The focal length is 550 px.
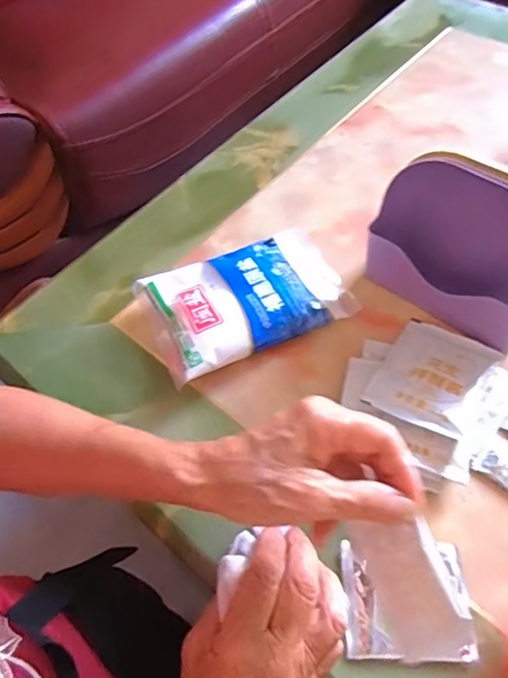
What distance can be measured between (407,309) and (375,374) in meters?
0.082

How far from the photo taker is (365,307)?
1.602 feet

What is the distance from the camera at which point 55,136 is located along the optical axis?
0.835m

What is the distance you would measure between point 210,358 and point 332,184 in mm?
254

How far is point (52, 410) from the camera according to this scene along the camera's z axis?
0.344 m

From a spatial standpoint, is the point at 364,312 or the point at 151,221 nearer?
the point at 364,312

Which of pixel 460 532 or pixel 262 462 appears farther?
pixel 460 532

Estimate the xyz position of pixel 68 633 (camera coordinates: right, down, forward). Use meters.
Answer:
(-0.137, 0.217, 0.421)

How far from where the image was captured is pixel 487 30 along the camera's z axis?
0.712 m

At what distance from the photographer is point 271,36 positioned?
1.046 meters

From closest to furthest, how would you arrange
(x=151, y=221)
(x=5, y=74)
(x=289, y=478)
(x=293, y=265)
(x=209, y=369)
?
(x=289, y=478) → (x=209, y=369) → (x=293, y=265) → (x=151, y=221) → (x=5, y=74)

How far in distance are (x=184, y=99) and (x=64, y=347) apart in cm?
63.7

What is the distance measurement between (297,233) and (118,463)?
0.313 meters

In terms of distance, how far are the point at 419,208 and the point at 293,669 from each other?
330mm

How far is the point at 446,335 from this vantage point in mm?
460

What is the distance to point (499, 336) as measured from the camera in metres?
0.439

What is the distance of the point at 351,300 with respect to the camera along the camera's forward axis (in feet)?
1.617

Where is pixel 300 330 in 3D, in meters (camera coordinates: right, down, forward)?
(0.040, -0.008, 0.473)

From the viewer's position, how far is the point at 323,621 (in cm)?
34.0

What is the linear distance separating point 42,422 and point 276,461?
0.483ft

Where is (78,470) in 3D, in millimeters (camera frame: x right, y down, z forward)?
(-102, 76, 324)

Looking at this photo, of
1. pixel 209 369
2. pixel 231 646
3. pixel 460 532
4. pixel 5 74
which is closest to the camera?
pixel 231 646

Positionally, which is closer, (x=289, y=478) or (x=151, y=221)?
(x=289, y=478)
